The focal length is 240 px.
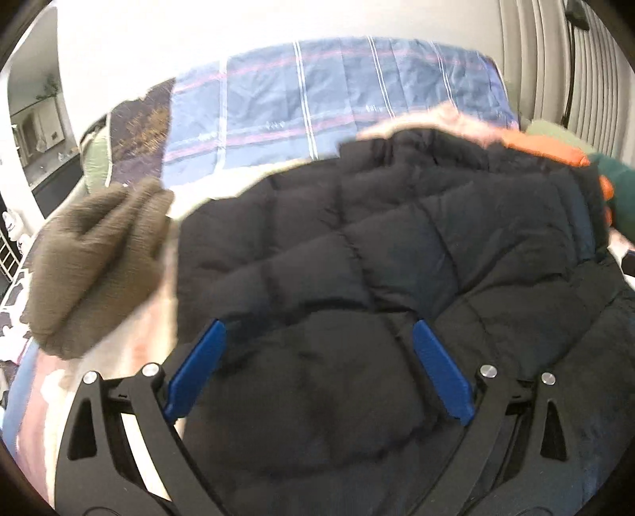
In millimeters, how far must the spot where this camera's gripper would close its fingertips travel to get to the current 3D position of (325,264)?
30

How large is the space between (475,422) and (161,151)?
3.580ft

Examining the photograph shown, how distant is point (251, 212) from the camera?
0.18 meters

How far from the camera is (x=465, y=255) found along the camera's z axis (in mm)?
134

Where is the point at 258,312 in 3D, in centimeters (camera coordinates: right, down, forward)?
(-3.4, 3.3, 13.1)

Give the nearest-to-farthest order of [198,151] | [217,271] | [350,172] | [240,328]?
[240,328], [217,271], [350,172], [198,151]

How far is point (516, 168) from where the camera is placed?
0.661 feet

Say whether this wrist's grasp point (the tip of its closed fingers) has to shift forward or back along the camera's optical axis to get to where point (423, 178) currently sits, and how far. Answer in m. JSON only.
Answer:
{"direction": "forward", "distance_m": 0.033}

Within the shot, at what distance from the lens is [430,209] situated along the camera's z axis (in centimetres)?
14.9

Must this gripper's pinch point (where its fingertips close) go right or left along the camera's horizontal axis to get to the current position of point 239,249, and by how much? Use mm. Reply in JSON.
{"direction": "left", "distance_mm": 56}

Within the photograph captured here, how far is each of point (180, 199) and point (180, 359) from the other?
57.4 cm

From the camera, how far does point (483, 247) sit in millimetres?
134

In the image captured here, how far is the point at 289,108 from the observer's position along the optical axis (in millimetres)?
777

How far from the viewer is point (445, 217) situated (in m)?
0.14

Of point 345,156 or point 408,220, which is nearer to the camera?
point 408,220

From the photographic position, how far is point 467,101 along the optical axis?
775 millimetres

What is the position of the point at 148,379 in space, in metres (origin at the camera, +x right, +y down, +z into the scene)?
(-0.056, 0.042, 0.058)

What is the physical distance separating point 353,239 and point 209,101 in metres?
0.95

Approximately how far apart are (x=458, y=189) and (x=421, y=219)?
0.146 ft

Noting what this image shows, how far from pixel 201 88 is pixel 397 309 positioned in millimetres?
1059

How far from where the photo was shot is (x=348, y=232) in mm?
153

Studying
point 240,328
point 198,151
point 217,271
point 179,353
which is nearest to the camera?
point 179,353

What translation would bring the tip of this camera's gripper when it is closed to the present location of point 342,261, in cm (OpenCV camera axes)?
(1.3, -3.0, 0.9)

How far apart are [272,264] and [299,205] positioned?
5.7 centimetres

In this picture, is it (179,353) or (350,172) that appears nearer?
(179,353)

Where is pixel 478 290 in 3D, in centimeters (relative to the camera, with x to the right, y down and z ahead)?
(10.0, 2.4, 13.0)

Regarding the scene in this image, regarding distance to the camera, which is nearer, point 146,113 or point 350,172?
point 350,172
